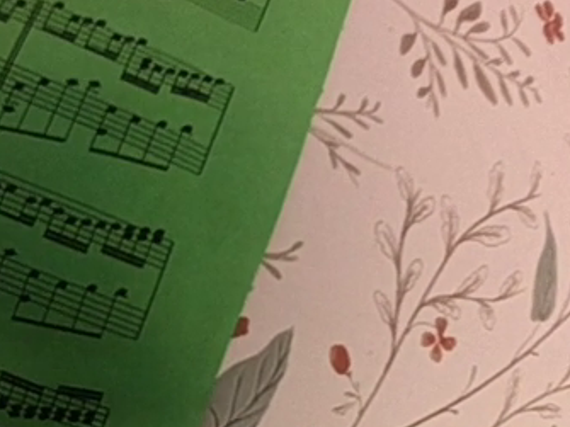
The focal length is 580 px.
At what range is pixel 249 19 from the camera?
140 mm

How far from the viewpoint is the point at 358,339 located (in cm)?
14.6

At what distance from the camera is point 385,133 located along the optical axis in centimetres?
15.5

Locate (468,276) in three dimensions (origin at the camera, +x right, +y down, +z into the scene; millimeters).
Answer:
(54, 17, 164)

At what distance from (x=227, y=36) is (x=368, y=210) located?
5.6 cm

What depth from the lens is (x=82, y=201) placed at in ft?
0.39

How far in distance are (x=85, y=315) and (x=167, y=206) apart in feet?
0.10

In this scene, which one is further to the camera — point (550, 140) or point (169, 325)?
point (550, 140)

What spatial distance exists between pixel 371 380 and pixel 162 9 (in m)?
0.11

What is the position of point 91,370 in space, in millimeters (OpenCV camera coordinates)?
(-41, 33, 116)

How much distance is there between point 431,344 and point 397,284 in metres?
0.02

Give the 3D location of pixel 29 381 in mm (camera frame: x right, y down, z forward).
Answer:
(-53, 35, 110)

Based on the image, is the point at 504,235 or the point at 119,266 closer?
the point at 119,266

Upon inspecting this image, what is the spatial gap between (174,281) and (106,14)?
6.4 cm

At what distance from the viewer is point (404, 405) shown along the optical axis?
0.15m

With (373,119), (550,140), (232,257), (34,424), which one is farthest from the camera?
(550,140)

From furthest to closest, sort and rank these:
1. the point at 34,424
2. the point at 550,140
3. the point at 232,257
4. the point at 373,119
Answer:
1. the point at 550,140
2. the point at 373,119
3. the point at 232,257
4. the point at 34,424

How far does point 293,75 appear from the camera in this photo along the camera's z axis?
0.14m

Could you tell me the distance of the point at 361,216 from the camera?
149 mm

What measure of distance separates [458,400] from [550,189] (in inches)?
3.04

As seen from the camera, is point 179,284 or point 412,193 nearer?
point 179,284

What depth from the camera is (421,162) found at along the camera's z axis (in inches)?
6.27

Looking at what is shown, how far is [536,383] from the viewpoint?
0.18 metres
